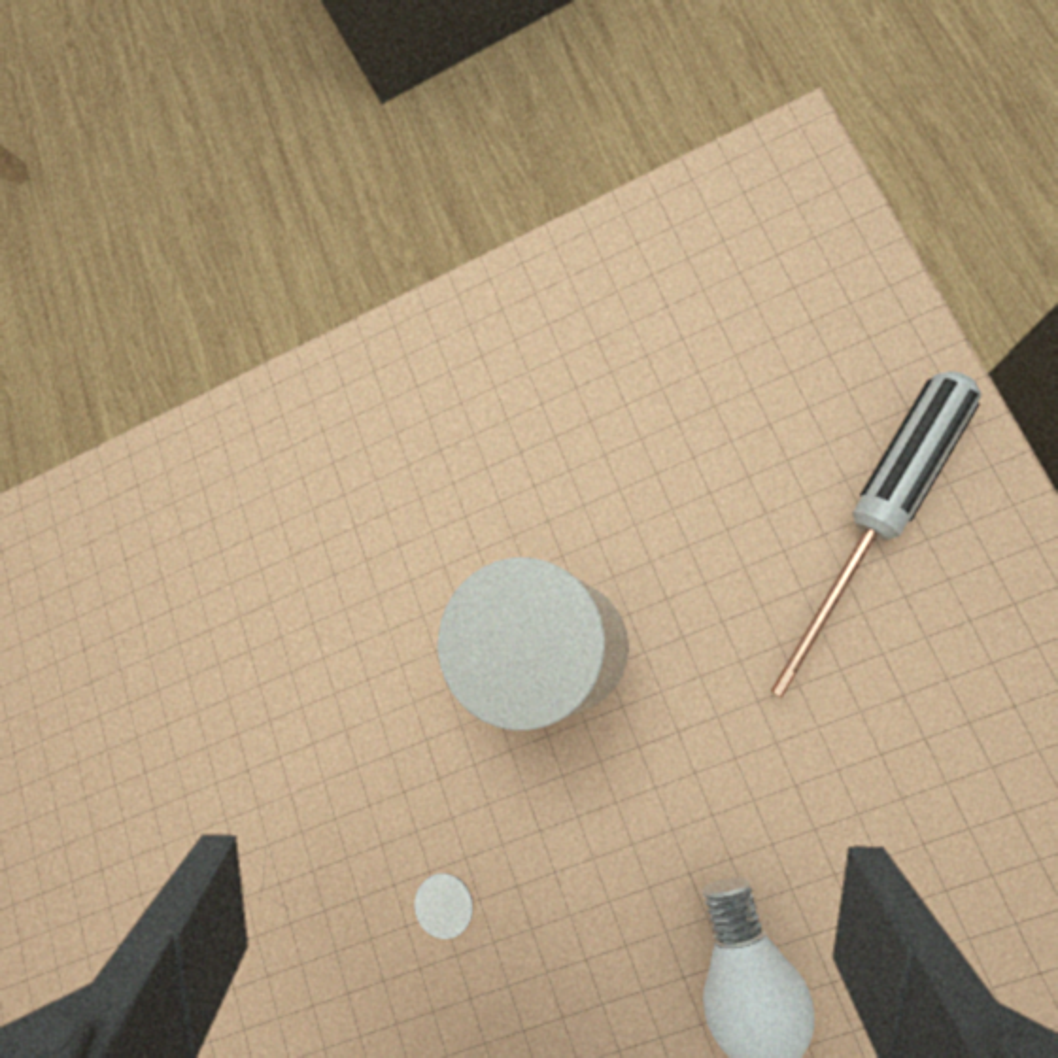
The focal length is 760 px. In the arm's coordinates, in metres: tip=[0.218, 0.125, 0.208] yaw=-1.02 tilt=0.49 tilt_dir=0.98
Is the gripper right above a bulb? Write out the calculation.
Bulb: pixel (752, 981)
Spot straight below the gripper: (629, 769)
Error right in the picture: about 0.042 m
Error up in the picture: about -0.058 m
Picture right, in the arm's axes = (cos(yaw), sin(yaw)) = (cos(-1.02), sin(-1.02)) = (0.523, -0.852)
Picture up, in the arm's axes = (-sin(yaw), cos(yaw)) = (0.852, 0.523)
Move = error right * picture right + error up * picture up = 0.042 * (0.523, -0.852) + (-0.058) * (0.852, 0.523) = (-0.027, -0.066) m
New position = tip + move = (0.218, 0.125) + (-0.027, -0.066) = (0.191, 0.059) m
Length of the move = sqrt((-0.027)^2 + (-0.066)^2) = 0.071 m
Lined up (within 0.02 m)? 0.071 >= 0.02, so no
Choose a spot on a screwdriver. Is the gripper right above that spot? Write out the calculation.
Screwdriver: pixel (898, 486)
Spot straight below the gripper: (629, 769)
Error right in the picture: about 0.095 m
Error up in the picture: about 0.101 m
Picture right, in the arm's axes = (cos(yaw), sin(yaw)) = (cos(-1.02), sin(-1.02)) = (0.523, -0.852)
Picture up, in the arm's axes = (-sin(yaw), cos(yaw)) = (0.852, 0.523)
Move = error right * picture right + error up * picture up = 0.095 * (0.523, -0.852) + 0.101 * (0.852, 0.523) = (0.136, -0.028) m
New position = tip + move = (0.218, 0.125) + (0.136, -0.028) = (0.354, 0.097) m
Length of the move = sqrt(0.136^2 + (-0.028)^2) = 0.139 m
Lined up (within 0.02 m)? 0.139 >= 0.02, so no
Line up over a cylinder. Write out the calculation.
Cylinder: pixel (529, 645)
Spot straight below the gripper: (629, 769)
Error right in the picture: about -0.022 m
Error up in the picture: about 0.044 m
Picture right, in the arm's axes = (cos(yaw), sin(yaw)) = (cos(-1.02), sin(-1.02)) = (0.523, -0.852)
Picture up, in the arm's axes = (-sin(yaw), cos(yaw)) = (0.852, 0.523)
Move = error right * picture right + error up * picture up = -0.022 * (0.523, -0.852) + 0.044 * (0.852, 0.523) = (0.026, 0.042) m
New position = tip + move = (0.218, 0.125) + (0.026, 0.042) = (0.244, 0.167) m
Length of the move = sqrt(0.026^2 + 0.042^2) = 0.049 m
Lined up already (within 0.02 m)? 0.049 >= 0.02, so no
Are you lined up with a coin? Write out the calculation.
Coin: pixel (444, 905)
Spot straight below the gripper: (629, 769)
Error right in the picture: about -0.071 m
Error up in the picture: about -0.054 m
Picture right, in the arm's axes = (cos(yaw), sin(yaw)) = (cos(-1.02), sin(-1.02)) = (0.523, -0.852)
Picture up, in the arm's axes = (-sin(yaw), cos(yaw)) = (0.852, 0.523)
Move = error right * picture right + error up * picture up = -0.071 * (0.523, -0.852) + (-0.054) * (0.852, 0.523) = (-0.083, 0.032) m
New position = tip + move = (0.218, 0.125) + (-0.083, 0.032) = (0.135, 0.157) m
Length of the move = sqrt((-0.083)^2 + 0.032^2) = 0.089 m
Lined up (within 0.02 m)? 0.089 >= 0.02, so no
